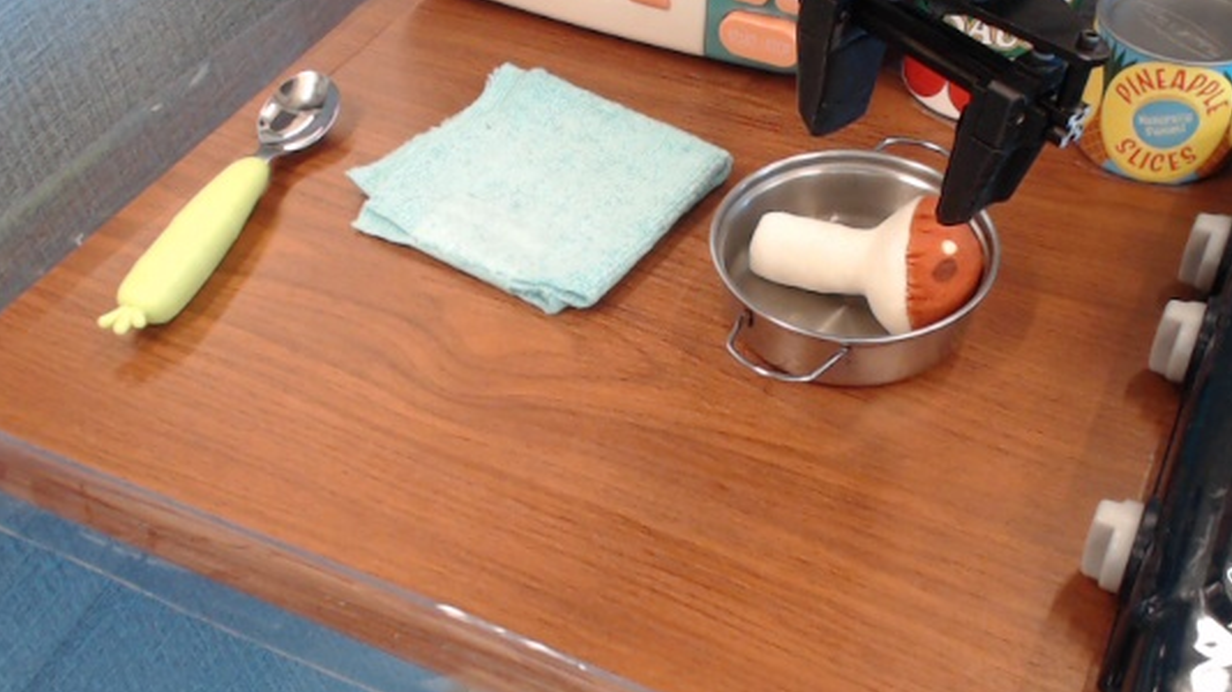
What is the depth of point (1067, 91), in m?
0.372
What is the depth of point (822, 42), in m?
0.414
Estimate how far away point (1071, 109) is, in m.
0.376
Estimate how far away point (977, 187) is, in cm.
39.5
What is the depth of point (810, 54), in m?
0.421
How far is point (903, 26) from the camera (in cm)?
40.1
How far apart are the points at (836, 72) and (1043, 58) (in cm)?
7.0
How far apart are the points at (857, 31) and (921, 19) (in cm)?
2.5
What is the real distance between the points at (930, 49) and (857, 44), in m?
0.035
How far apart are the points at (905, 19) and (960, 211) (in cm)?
5.7
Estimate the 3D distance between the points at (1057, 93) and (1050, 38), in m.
0.016
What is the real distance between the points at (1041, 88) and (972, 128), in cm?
2.2
